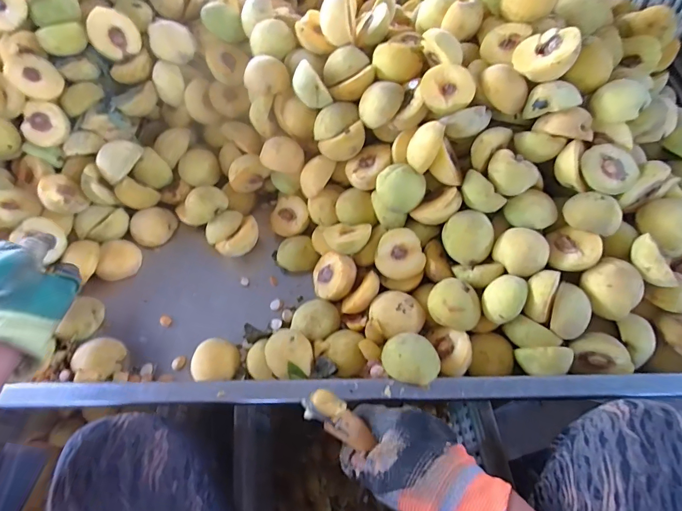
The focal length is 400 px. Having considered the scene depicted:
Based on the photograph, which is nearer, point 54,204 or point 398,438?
point 398,438

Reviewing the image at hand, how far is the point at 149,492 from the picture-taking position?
1.081ft

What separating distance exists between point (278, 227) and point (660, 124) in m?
0.491

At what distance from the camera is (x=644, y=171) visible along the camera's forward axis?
0.451 metres

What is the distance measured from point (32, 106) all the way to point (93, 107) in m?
0.075

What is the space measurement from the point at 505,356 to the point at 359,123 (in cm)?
33.4

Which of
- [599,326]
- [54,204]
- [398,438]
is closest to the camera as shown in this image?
[398,438]

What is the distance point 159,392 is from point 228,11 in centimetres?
51.3

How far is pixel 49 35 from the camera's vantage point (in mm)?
515

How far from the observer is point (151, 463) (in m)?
0.341

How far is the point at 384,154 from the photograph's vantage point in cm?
51.1

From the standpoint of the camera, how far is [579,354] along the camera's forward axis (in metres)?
0.432

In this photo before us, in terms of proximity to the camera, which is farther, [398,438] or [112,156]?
[112,156]

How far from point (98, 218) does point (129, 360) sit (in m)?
0.205

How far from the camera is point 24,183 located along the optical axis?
568 mm

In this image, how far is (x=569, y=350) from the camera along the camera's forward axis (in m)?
0.425

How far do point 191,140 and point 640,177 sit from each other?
60.7 cm

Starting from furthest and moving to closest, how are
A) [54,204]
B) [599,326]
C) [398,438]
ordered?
[54,204], [599,326], [398,438]

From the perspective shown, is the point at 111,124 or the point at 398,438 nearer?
the point at 398,438

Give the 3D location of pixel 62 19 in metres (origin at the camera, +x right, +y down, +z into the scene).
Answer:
(-0.370, -0.314, 0.527)

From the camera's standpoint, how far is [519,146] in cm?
48.5

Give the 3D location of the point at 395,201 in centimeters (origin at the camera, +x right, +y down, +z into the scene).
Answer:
(6.7, -6.6, 48.6)

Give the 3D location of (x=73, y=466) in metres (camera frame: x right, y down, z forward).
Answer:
(-0.218, 0.172, 0.322)
